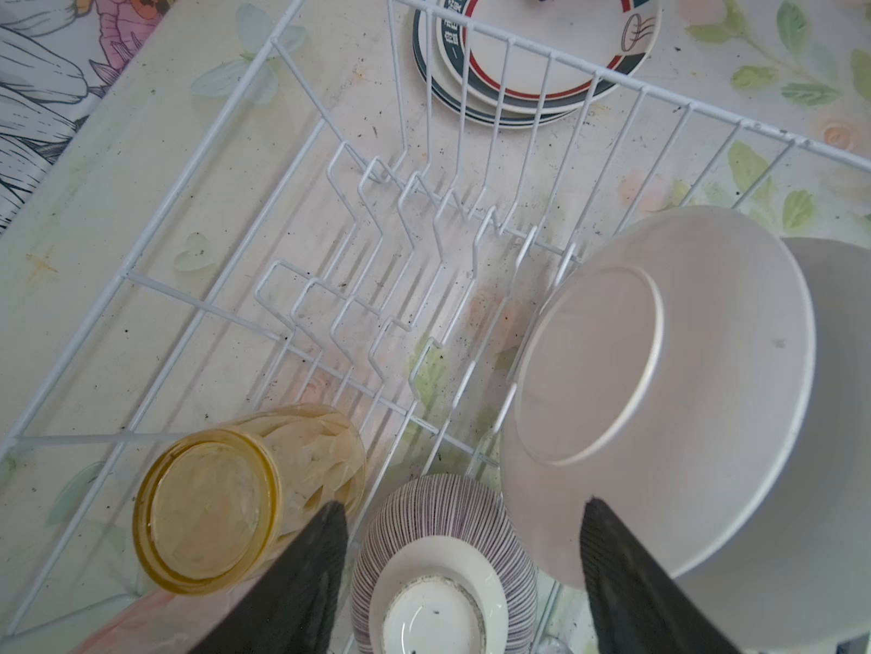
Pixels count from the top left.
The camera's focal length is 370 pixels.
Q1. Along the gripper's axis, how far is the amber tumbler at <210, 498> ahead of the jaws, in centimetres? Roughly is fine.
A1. approx. 5 cm

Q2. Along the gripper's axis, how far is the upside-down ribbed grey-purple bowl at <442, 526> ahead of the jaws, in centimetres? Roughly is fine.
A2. approx. 7 cm

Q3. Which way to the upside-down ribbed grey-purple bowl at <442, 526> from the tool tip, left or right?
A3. left

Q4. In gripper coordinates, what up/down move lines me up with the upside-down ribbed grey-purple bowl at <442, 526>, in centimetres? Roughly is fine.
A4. down: 9 cm

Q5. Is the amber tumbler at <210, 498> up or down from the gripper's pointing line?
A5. down

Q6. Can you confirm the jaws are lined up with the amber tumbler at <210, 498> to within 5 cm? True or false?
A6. false

